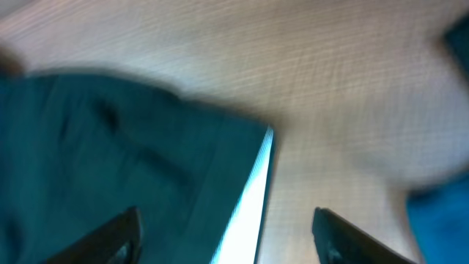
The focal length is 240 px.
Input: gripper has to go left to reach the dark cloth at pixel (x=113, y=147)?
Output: Yes
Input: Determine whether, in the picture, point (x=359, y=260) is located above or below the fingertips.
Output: Below
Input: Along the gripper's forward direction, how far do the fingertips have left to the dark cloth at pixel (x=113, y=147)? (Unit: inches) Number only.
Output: 5.6
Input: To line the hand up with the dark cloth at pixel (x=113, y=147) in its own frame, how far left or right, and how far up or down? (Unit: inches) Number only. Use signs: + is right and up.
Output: [-4.8, -1.7]
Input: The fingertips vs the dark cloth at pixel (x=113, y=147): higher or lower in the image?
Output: Lower
